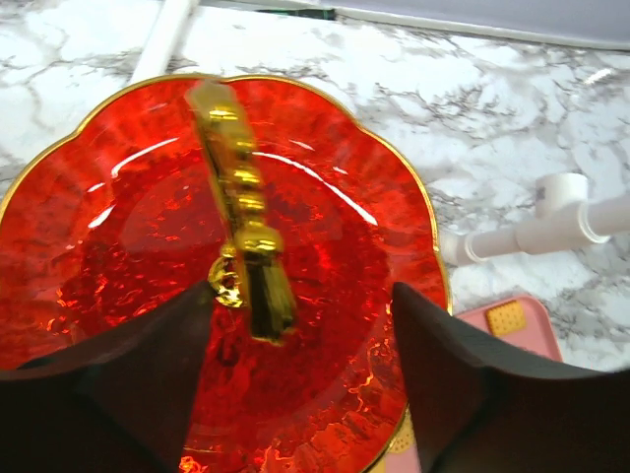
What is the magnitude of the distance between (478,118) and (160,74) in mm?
378

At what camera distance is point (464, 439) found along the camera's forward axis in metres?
0.08

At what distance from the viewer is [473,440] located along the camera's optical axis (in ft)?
0.23

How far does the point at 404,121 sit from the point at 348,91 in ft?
0.25

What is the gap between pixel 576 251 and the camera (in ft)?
1.62

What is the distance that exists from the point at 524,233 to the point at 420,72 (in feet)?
0.86

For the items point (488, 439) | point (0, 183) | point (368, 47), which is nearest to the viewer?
point (488, 439)

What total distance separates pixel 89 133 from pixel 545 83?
23.28 inches

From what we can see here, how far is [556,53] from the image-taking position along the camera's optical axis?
0.55 meters

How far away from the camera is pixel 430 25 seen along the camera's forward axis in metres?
0.50

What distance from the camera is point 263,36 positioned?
0.43 metres

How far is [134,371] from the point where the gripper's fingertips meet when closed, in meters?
0.07

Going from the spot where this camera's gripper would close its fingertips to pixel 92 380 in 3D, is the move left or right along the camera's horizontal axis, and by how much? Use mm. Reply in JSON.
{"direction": "left", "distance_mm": 35}

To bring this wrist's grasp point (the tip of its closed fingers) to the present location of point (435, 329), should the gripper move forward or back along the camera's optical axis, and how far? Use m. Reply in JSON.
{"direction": "back", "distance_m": 0.053}

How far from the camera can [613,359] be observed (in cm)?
48.0

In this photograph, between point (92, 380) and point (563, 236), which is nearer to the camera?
point (92, 380)

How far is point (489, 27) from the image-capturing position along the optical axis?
20.61 inches

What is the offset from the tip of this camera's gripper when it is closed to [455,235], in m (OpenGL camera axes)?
(0.155, 0.026, -0.266)

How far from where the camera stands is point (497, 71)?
51.4 centimetres

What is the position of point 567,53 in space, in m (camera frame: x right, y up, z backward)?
(0.363, 0.273, -0.555)

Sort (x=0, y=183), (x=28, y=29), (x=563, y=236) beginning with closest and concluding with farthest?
(x=563, y=236) < (x=0, y=183) < (x=28, y=29)

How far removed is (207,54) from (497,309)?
0.43 meters

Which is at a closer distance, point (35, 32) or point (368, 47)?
point (35, 32)

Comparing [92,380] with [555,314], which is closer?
[92,380]

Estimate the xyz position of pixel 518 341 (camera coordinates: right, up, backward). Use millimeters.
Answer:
(232, -116, -444)

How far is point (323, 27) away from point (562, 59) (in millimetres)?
359

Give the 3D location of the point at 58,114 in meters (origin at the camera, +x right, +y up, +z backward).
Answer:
(-0.247, 0.120, -0.362)
